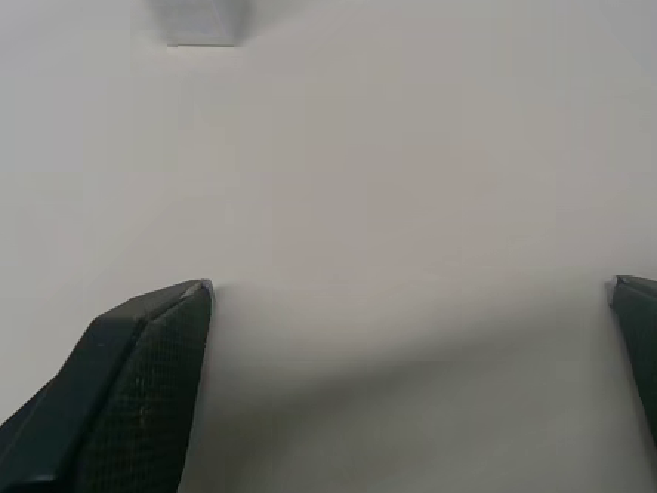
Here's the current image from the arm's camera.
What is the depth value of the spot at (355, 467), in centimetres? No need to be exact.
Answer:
The depth of the spot at (355, 467) is 9 cm.
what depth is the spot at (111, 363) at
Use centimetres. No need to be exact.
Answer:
Along the camera's viewing axis, the spot at (111, 363) is 7 cm out.
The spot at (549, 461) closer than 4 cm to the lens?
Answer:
No.
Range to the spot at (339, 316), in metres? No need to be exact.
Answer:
The estimated depth of the spot at (339, 316) from the camera is 0.10 m.
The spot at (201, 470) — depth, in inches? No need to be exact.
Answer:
Along the camera's viewing axis, the spot at (201, 470) is 4 in out.
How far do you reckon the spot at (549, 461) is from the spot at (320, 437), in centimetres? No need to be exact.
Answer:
The spot at (320, 437) lies at a distance from the spot at (549, 461) of about 4 cm.
